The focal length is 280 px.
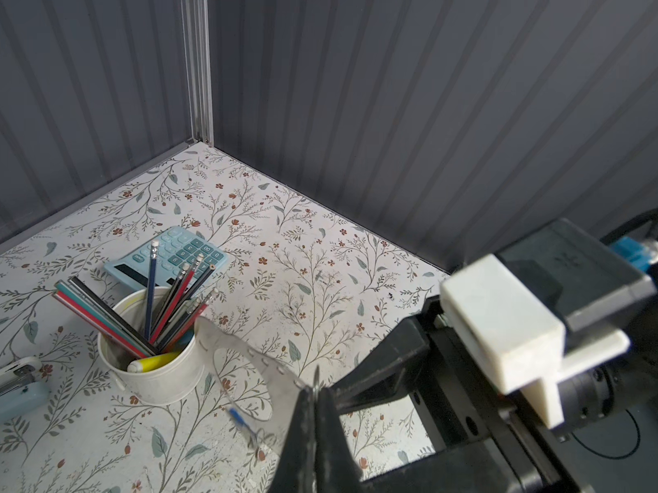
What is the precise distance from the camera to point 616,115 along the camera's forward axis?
0.425 meters

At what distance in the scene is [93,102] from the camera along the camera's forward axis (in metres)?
0.454

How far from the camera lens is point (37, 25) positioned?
0.350 m

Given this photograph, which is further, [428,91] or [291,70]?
[291,70]

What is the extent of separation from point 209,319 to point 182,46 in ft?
1.772

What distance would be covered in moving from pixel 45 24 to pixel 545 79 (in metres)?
0.712

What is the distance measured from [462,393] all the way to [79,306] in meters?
0.320

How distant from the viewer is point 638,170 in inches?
17.93

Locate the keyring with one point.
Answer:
(244,346)

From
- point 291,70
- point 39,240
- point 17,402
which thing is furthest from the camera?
point 291,70

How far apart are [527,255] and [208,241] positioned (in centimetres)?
50.5

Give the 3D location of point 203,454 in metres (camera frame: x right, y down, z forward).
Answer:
(-0.150, 0.232, 0.321)

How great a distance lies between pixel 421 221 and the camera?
64.5cm

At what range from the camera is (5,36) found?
328mm

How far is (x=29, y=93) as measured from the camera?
1.220 feet

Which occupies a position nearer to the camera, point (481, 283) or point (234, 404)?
point (481, 283)

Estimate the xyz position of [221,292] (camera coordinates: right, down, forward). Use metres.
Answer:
(-0.182, 0.072, 0.453)

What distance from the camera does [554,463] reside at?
0.407ft
